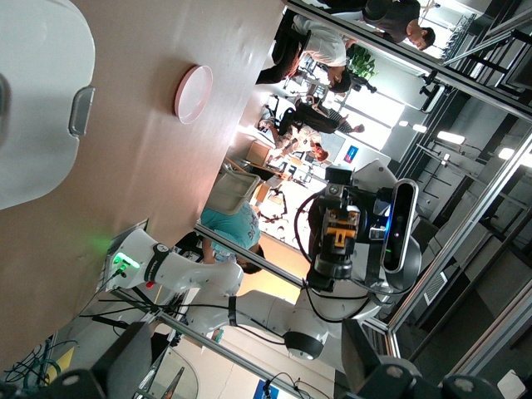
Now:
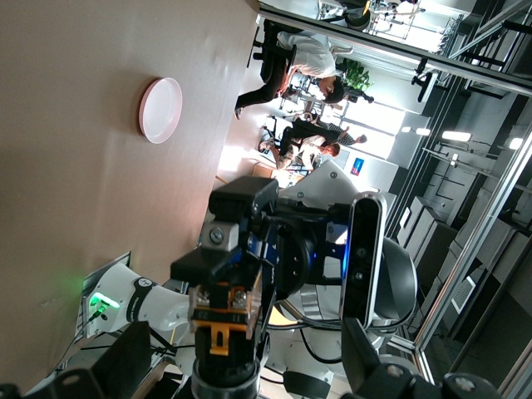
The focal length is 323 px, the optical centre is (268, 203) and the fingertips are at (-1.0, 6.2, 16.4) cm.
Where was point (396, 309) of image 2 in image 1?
[402, 282]
